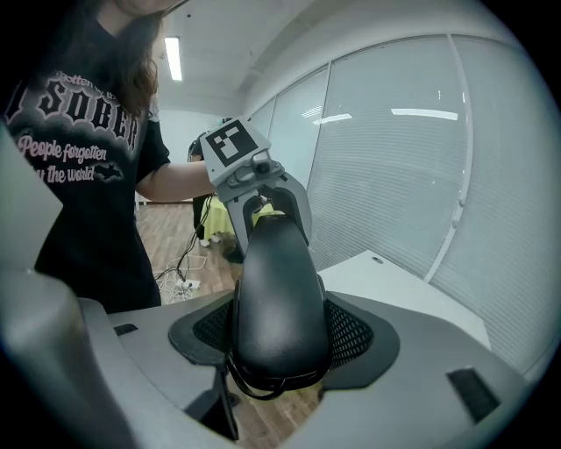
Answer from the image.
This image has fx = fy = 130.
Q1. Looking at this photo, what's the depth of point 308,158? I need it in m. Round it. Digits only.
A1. 1.15

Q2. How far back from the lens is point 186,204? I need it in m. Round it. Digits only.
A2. 3.00

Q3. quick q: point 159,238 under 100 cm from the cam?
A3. no

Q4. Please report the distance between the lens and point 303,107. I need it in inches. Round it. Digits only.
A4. 45

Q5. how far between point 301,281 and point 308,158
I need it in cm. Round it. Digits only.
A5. 126

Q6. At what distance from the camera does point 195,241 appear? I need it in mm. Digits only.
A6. 1692

